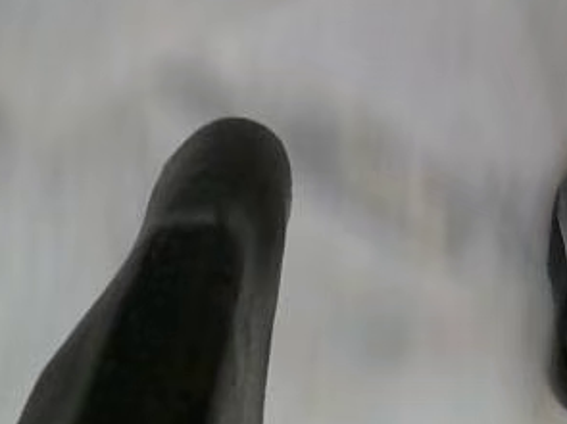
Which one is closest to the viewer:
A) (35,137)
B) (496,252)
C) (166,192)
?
(166,192)

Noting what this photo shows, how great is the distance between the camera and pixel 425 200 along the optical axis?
25.36 inches

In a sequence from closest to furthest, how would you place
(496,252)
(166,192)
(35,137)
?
(166,192) < (496,252) < (35,137)

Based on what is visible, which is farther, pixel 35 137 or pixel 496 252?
pixel 35 137

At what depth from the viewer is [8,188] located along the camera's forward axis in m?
0.754

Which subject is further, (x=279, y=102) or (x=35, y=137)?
(x=35, y=137)

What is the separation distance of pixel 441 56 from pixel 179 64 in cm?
23.1

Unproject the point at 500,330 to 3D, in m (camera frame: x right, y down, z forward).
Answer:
(0.178, 0.098, 0.630)

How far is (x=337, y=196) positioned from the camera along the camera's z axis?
661mm

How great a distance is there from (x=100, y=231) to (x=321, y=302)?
0.680 feet

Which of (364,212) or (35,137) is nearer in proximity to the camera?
(364,212)

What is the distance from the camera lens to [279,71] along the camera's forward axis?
674mm

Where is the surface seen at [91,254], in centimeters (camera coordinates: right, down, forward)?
(-16.6, 3.6, 71.6)

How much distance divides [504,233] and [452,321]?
8.4 centimetres

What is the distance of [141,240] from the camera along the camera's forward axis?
77mm

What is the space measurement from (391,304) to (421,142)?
137 millimetres

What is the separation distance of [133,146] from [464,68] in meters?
0.297

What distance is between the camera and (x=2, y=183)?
758 millimetres

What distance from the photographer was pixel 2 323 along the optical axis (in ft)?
2.482

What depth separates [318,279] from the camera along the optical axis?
66.5 centimetres

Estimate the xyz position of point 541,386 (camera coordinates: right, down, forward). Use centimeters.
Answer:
(20.8, 14.1, 62.2)

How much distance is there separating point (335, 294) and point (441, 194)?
12.2 cm

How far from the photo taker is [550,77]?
0.620 m
